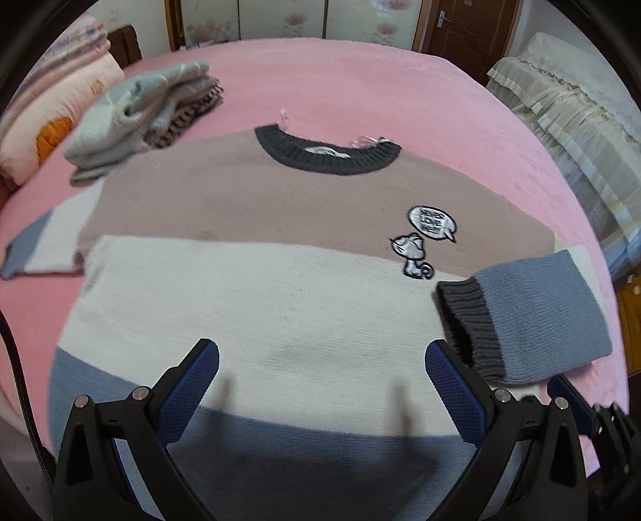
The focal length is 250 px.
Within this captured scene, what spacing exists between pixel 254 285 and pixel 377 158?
0.197 metres

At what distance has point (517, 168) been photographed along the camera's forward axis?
0.971ft

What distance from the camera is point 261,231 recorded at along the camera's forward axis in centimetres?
19.9

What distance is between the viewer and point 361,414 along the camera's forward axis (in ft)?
0.437

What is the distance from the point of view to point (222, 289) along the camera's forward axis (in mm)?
170

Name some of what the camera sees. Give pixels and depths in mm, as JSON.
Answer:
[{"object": "sweater", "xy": [248, 288], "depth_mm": 172}]

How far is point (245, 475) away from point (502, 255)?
11.25 inches

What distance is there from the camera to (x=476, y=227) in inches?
8.40

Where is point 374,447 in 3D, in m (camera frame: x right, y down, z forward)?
(0.034, 0.108, 0.122)

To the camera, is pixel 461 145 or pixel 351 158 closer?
pixel 351 158

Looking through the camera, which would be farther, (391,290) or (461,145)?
(461,145)

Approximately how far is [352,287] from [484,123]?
1.705ft

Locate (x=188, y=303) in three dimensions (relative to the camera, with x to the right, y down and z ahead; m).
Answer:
(-0.096, 0.023, 0.163)

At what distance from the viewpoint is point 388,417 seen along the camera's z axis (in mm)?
132

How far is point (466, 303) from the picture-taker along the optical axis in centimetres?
16.7

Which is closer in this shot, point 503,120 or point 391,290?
point 391,290

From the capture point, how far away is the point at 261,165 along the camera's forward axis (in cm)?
23.9

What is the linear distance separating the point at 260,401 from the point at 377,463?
0.277 ft
